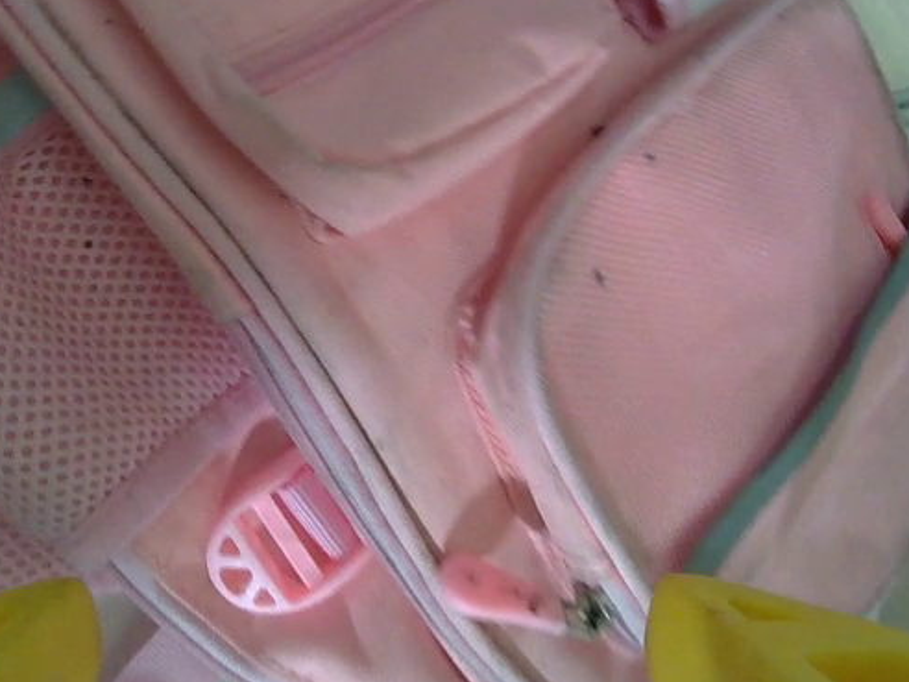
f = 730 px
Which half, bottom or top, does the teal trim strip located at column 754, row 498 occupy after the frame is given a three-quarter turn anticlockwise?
bottom

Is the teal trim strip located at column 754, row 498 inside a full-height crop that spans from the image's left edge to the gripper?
no

